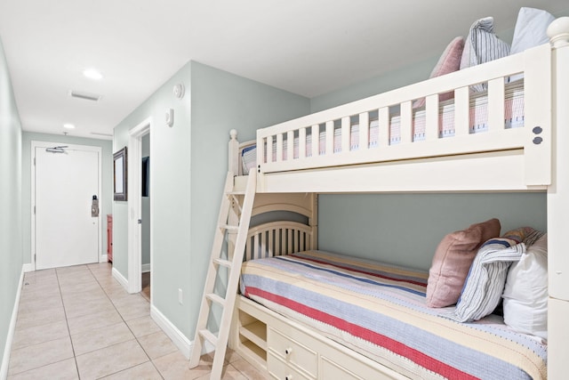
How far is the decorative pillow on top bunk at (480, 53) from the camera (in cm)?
138.8
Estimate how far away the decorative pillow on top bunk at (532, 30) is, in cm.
130.0
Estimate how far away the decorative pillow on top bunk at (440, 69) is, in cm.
152.6
